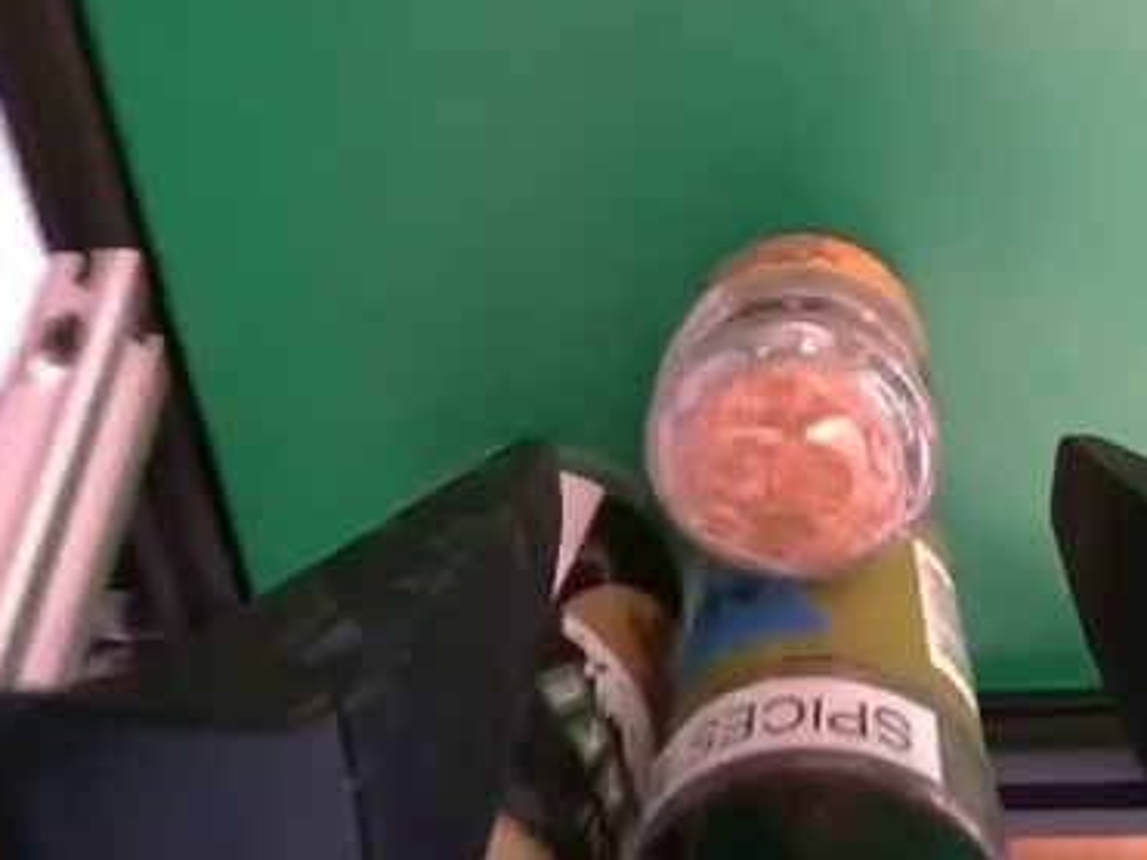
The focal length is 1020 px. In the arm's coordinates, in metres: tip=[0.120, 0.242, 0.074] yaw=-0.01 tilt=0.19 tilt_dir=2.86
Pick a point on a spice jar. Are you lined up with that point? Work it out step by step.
Spice jar: at (789, 406)
Where the gripper would land: (838, 424)
Gap right in the picture ≈ -0.006 m
Gap up in the picture ≈ 0.003 m
Picture right, in the arm's axes = (cos(yaw), sin(yaw)) = (cos(-0.01), sin(-0.01)) = (1.000, -0.010)
Picture up, in the arm's axes = (-sin(yaw), cos(yaw)) = (0.010, 1.000)
Move = gap right × picture right + gap up × picture up = -0.006 × (1.000, -0.010) + 0.003 × (0.010, 1.000) = (-0.006, 0.003) m
Target = tip + move = (0.120, 0.242) + (-0.006, 0.003) = (0.114, 0.245) m
Distance to move = √((-0.006)² + 0.003²) = 0.007 m
Lined up (within 0.02 m)? 0.007 < 0.02, so yes
